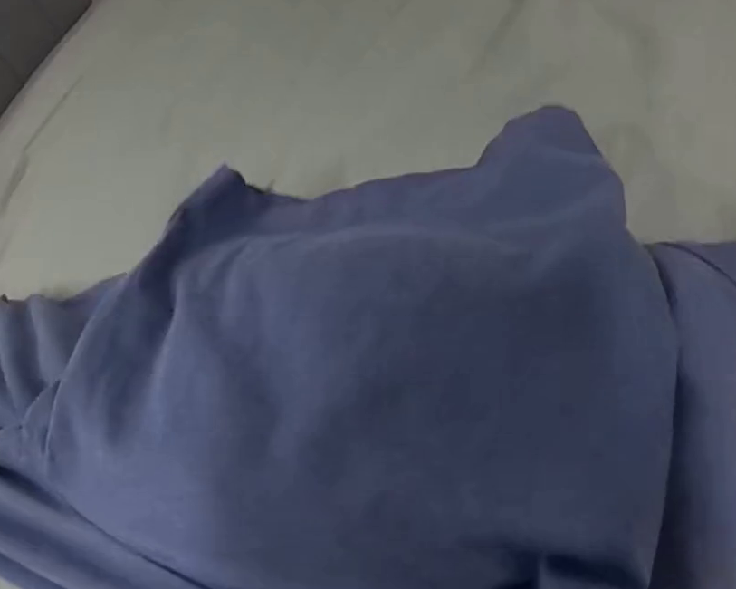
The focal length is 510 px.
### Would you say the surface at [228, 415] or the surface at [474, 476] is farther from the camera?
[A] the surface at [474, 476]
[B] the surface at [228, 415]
[B]

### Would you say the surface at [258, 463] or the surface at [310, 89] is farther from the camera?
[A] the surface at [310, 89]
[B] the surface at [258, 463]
[A]

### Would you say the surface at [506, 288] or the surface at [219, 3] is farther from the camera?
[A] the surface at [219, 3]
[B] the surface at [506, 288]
[A]

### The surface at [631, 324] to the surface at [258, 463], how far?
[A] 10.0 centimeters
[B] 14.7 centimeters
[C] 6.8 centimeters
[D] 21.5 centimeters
[A]

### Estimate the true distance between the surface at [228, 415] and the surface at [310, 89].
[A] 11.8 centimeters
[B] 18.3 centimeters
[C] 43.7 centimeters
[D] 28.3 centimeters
[B]

